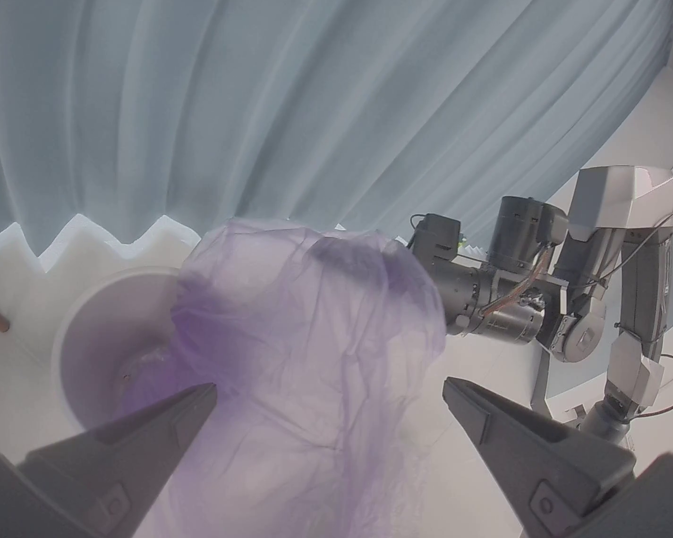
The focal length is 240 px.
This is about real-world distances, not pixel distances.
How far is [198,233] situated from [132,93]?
33.7 centimetres

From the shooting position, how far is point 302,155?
1.592ft

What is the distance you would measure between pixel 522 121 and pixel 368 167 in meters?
0.665

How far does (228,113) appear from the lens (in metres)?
0.339

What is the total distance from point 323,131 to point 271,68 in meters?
0.174

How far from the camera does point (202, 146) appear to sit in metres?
0.381

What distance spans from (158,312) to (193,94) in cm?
35.7

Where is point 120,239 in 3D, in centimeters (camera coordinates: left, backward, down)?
(46.4, -41.3, -6.1)

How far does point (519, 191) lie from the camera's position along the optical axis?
4.008 feet

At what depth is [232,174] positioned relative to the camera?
0.410m

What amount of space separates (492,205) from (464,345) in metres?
0.802

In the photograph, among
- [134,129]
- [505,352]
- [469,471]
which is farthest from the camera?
[505,352]

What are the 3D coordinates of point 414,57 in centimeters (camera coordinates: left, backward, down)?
(-18.3, -43.1, -47.6)

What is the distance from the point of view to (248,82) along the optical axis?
0.304 meters

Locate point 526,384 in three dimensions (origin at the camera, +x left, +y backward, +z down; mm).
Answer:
(-1128, -1162, 684)

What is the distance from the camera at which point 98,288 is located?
19.0 centimetres

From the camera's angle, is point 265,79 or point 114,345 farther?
point 265,79

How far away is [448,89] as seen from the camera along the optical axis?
456mm

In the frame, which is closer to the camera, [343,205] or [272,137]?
[272,137]

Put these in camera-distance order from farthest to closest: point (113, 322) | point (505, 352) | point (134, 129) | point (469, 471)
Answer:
point (505, 352), point (469, 471), point (134, 129), point (113, 322)

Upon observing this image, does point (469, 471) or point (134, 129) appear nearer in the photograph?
point (134, 129)

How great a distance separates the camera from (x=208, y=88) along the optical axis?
1.027ft

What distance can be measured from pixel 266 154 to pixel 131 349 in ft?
1.501
